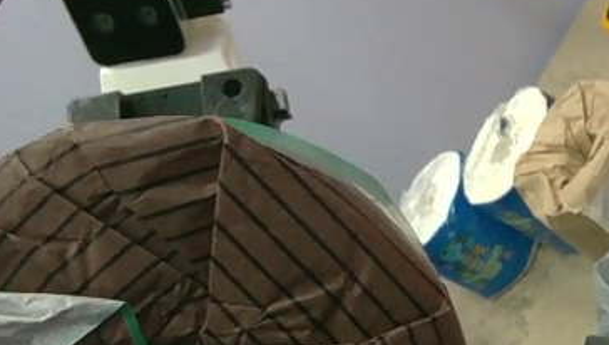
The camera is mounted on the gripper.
Distance, the spot at pixel column 492, row 327 to the spot at pixel column 452, row 223? In millimetres, please. 119 millimeters
What is the direct line distance between the spot at pixel column 109, row 86 and the spot at pixel column 14, row 280? In millimetres, please. 205 millimeters
distance camera the spot at pixel column 547, row 267
In millimetres, please. 630 millimeters
